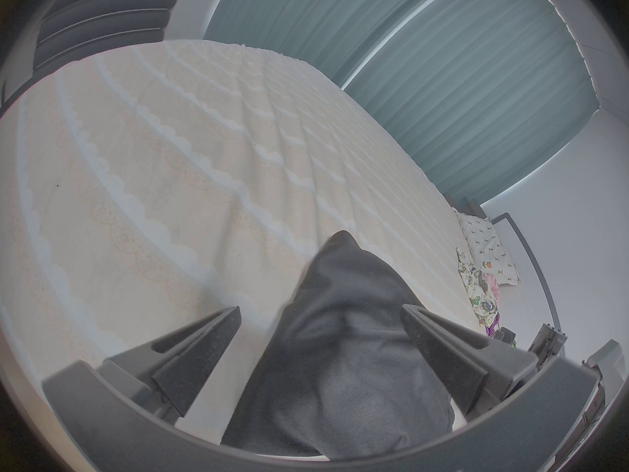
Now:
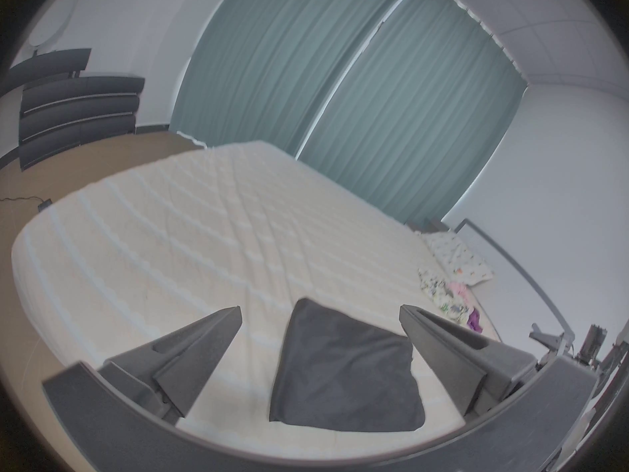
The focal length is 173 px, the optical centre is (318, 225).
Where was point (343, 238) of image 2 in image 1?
[391, 182]
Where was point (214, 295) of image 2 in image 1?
[172, 201]
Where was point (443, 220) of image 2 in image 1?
[482, 206]
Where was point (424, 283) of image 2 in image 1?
[462, 266]
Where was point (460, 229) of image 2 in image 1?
[497, 221]
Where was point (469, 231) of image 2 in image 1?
[507, 226]
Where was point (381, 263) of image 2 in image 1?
[428, 226]
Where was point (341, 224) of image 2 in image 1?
[389, 165]
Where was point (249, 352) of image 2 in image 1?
hidden
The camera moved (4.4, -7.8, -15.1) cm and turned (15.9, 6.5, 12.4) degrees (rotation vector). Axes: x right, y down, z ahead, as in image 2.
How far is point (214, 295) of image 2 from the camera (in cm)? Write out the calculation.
In image 1: (172, 201)
Lens distortion: too large to triangulate
Estimated depth ≈ 24.6 cm
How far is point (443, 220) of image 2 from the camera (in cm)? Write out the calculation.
In image 1: (482, 206)
Lens distortion: too large to triangulate
Estimated depth ≈ 179.0 cm
